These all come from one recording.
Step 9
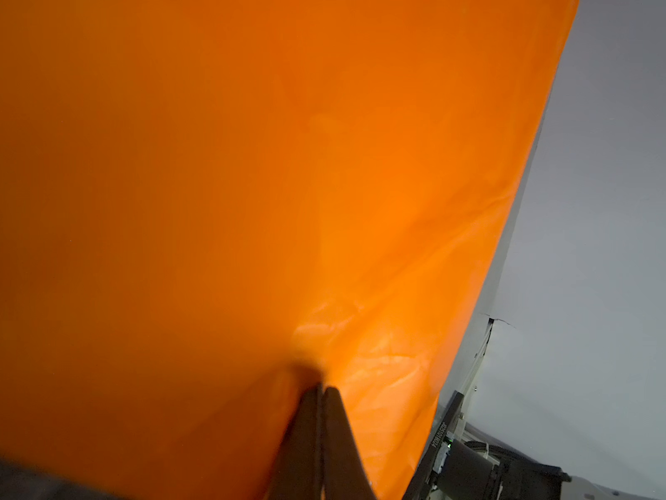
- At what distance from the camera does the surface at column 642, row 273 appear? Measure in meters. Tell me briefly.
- The depth is 0.480 metres.
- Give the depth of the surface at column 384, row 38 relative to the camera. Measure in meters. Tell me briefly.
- Depth: 0.066 metres.
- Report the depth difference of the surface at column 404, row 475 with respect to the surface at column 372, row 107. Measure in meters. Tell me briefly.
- Something like 0.097 metres.
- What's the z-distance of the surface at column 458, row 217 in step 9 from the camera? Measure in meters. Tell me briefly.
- Estimated at 0.108 metres.
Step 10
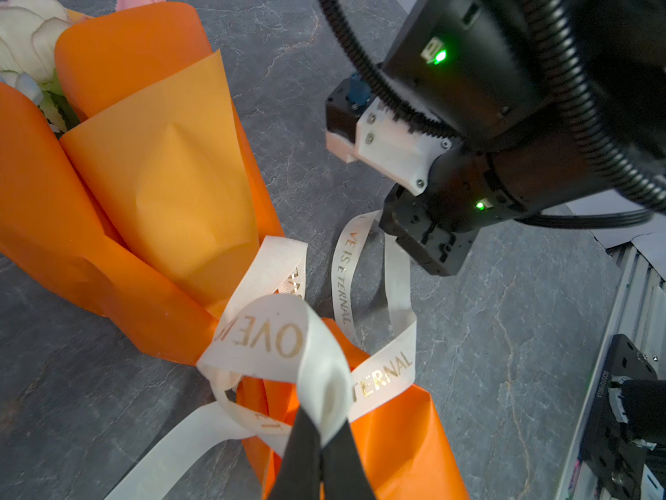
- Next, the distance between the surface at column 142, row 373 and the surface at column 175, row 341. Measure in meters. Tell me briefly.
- ~0.060 metres
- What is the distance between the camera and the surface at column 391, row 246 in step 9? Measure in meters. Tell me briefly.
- 0.092 metres, roughly.
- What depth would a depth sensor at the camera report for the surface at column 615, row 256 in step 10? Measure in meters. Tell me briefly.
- Depth: 0.555 metres.
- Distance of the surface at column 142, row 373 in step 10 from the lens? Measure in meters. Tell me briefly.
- About 0.191 metres.
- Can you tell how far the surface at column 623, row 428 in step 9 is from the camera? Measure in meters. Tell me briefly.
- 0.550 metres, roughly.
